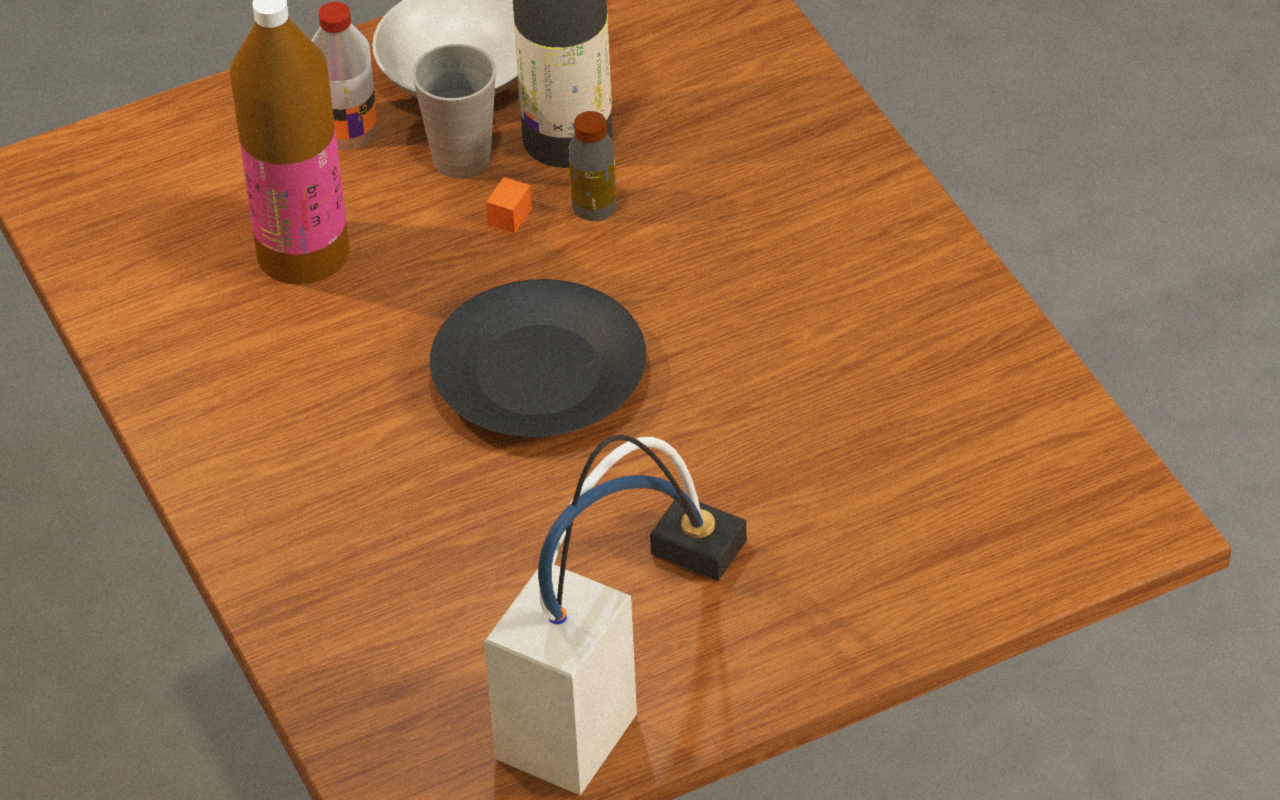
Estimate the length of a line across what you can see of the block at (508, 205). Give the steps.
Real size ≈ 4.7 cm
Opposite edges: (501, 228), (516, 181)
Size in pixels = sqrt((516 - 501)^2 + (228 - 181)^2) = 49 px
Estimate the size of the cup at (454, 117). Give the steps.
Real size ≈ 12.8 cm
Opposite edges: (454, 44), (454, 177)
Size in pixels = 177 - 44 = 133 px
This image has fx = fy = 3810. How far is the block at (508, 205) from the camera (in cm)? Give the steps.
Distance from the camera = focal length * real size / size in pixels = 3810 * 4.7 / 49 = 365.4 cm
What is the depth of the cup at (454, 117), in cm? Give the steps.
Distance from the camera = focal length * real size / size in pixels = 3810 * 12.8 / 133 = 366.7 cm
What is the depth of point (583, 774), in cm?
314.5
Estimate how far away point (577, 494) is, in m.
3.02
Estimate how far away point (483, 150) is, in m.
3.65
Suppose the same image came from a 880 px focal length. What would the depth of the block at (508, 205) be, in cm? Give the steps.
Distance from the camera = focal length * real size / size in pixels = 880 * 4.7 / 49 = 84.4 cm
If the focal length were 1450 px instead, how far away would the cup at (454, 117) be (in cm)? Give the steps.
Distance from the camera = focal length * real size / size in pixels = 1450 * 12.8 / 133 = 139.5 cm
